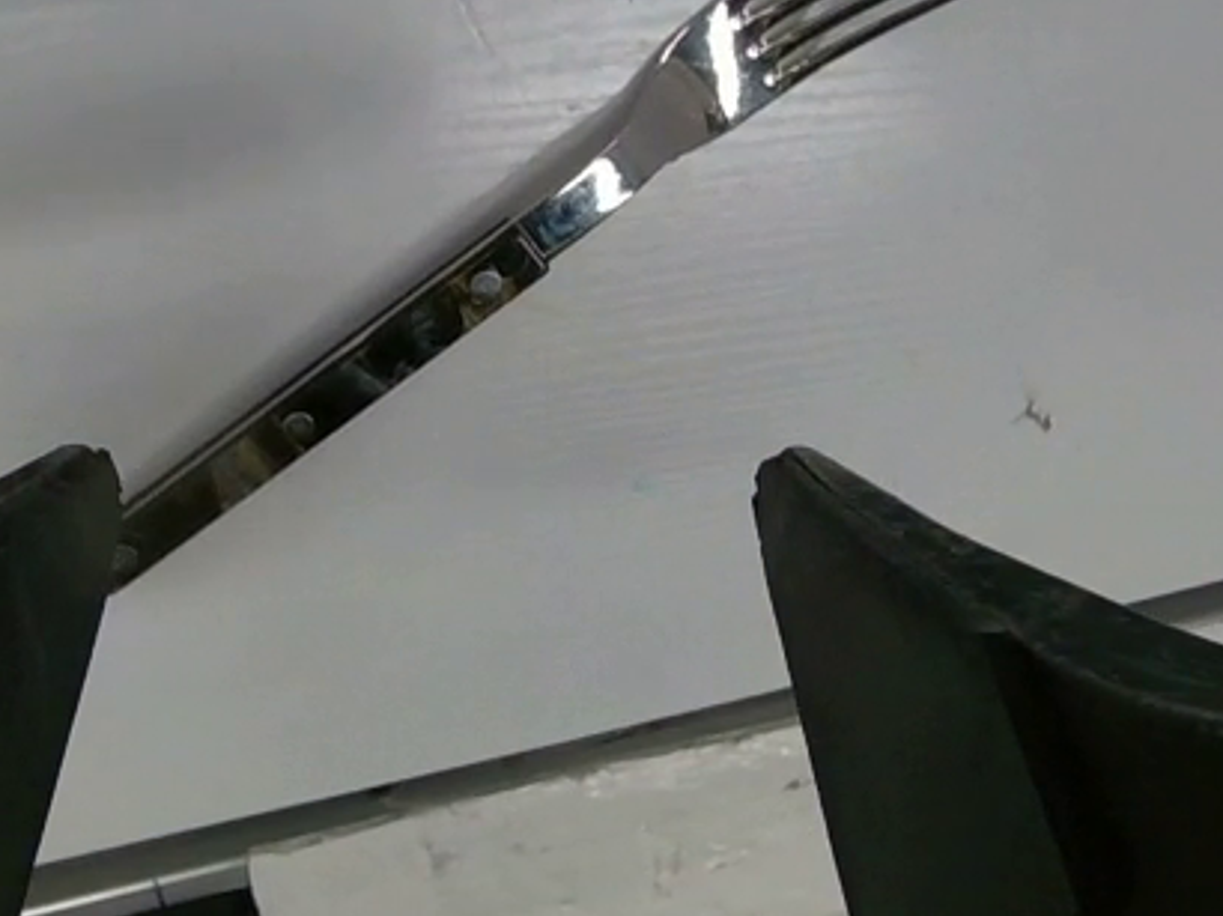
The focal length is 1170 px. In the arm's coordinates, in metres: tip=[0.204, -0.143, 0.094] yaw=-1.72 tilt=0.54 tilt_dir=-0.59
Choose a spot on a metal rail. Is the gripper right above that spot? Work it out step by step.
Metal rail: at (505, 777)
Going straight down, the gripper lands at: (345, 247)
Gap right in the picture ≈ 0.033 m
Gap up in the picture ≈ -0.149 m
Picture right, in the arm's axes = (cos(yaw), sin(yaw)) = (cos(-1.72), sin(-1.72)) = (-0.149, -0.989)
Picture up, in the arm's axes = (-sin(yaw), cos(yaw)) = (0.989, -0.149)
Move = gap right × picture right + gap up × picture up = 0.033 × (-0.149, -0.989) + (-0.149) × (0.989, -0.149) = (-0.152, -0.010) m
Goal = tip + move = (0.204, -0.143) + (-0.152, -0.010) = (0.052, -0.153) m
Distance to move = √((-0.152)² + (-0.010)²) = 0.152 m
Lined up (within 0.02 m)? 0.152 ≥ 0.02, so no
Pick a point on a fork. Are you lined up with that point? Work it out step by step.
Fork: at (535, 222)
Going straight down, the gripper lands at: (345, 247)
Gap right in the picture ≈ 0.036 m
Gap up in the picture ≈ 0.004 m
Picture right, in the arm's axes = (cos(yaw), sin(yaw)) = (cos(-1.72), sin(-1.72)) = (-0.149, -0.989)
Picture up, in the arm's axes = (-sin(yaw), cos(yaw)) = (0.989, -0.149)
Move = gap right × picture right + gap up × picture up = 0.036 × (-0.149, -0.989) + 0.004 × (0.989, -0.149) = (-0.001, -0.036) m
Goal = tip + move = (0.204, -0.143) + (-0.001, -0.036) = (0.203, -0.179) m
Distance to move = √((-0.001)² + (-0.036)²) = 0.036 m
Lined up (within 0.02 m)? 0.036 ≥ 0.02, so no
